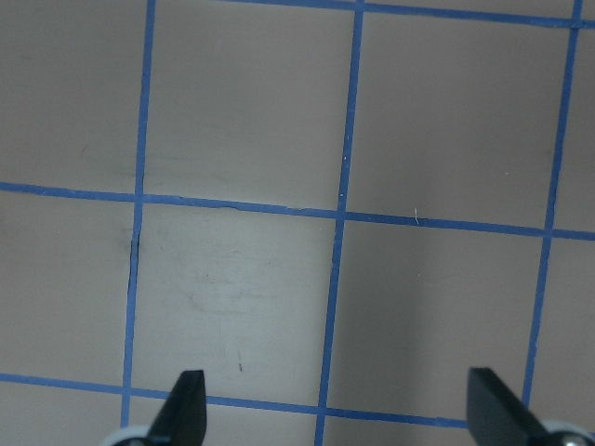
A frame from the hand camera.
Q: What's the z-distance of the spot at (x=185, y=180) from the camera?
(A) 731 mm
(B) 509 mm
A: B
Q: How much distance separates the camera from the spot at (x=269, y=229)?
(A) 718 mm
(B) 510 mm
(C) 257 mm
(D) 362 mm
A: B
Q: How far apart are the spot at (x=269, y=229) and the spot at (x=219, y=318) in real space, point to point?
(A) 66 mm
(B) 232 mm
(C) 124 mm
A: C
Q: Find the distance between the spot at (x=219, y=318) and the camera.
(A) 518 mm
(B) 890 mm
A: A
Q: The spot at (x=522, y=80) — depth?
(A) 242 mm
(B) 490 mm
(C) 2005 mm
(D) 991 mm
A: B
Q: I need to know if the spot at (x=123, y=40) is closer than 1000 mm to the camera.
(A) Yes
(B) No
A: A
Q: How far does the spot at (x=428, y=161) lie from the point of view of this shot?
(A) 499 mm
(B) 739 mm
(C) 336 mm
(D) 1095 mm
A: A
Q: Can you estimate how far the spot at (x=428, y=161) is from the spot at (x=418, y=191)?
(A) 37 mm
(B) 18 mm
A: A
